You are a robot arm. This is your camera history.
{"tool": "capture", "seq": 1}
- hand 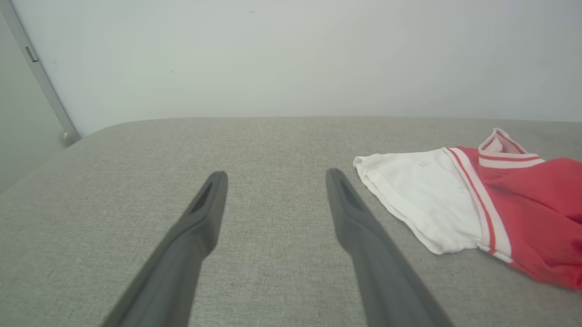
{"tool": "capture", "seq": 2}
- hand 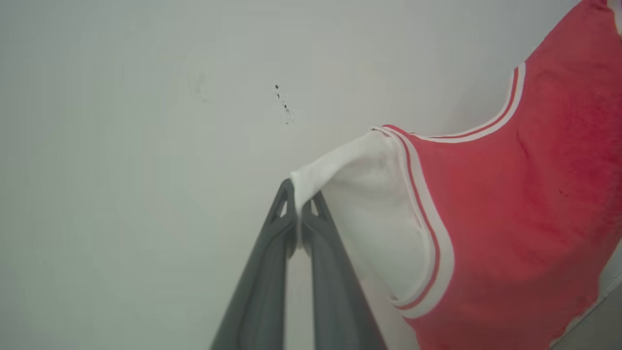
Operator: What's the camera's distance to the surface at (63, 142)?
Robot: Roughly 0.291 metres from the viewpoint.
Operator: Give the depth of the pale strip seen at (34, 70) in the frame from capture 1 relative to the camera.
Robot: It's about 0.569 metres away.
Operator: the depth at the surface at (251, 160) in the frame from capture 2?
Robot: The camera is 0.351 metres from the surface at (251, 160) in the frame from capture 2.
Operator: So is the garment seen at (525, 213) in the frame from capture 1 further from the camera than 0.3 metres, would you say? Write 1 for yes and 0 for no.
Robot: 0
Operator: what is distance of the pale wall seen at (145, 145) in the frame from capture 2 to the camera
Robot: I'd say 0.318 metres.
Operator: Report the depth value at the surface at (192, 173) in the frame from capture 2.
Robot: That's 0.328 metres.
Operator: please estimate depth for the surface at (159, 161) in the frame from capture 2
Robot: 0.322 metres from the camera.
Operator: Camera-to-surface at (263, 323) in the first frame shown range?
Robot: Approximately 0.164 metres.
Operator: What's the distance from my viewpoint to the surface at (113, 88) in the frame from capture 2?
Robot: Its depth is about 0.306 metres.
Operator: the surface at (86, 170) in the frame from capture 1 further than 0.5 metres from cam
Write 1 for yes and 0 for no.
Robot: 0
